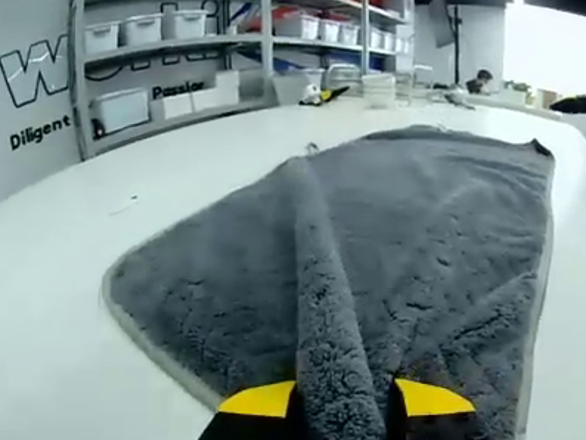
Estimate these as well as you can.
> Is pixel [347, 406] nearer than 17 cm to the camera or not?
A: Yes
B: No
A
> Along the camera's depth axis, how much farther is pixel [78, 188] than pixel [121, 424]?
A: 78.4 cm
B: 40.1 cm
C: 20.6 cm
B
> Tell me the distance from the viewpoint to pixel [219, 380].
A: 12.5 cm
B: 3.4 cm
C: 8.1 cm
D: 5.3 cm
A
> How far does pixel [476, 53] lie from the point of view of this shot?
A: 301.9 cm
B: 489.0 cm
B
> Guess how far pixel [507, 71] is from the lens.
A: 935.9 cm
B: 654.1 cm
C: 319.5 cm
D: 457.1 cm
D
